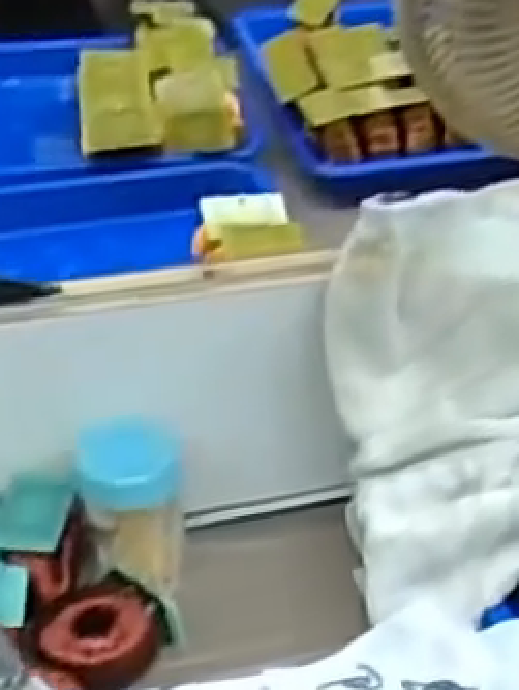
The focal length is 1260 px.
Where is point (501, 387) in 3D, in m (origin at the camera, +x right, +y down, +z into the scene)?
(0.107, 0.018, 0.552)

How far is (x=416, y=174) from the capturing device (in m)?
0.932

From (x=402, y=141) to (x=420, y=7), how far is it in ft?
0.768

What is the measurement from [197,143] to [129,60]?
13.2 centimetres

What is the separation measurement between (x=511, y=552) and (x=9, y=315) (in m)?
0.239

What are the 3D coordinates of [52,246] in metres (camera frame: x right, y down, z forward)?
(-0.144, -0.067, 0.922)

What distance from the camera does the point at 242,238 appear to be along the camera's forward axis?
778 mm

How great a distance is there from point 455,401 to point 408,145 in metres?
0.438

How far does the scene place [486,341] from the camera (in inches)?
21.87

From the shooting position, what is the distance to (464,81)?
730 mm

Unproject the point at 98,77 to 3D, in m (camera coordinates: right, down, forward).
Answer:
(-0.119, -0.198, 0.992)

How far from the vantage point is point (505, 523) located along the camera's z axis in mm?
527

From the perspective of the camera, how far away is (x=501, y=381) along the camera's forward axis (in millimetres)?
552

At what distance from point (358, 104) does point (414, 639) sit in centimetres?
51.3

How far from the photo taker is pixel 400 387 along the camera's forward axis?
0.566m

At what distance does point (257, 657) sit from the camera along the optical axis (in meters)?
0.549

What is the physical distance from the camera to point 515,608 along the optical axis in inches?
21.08

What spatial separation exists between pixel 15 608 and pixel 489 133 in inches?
15.30
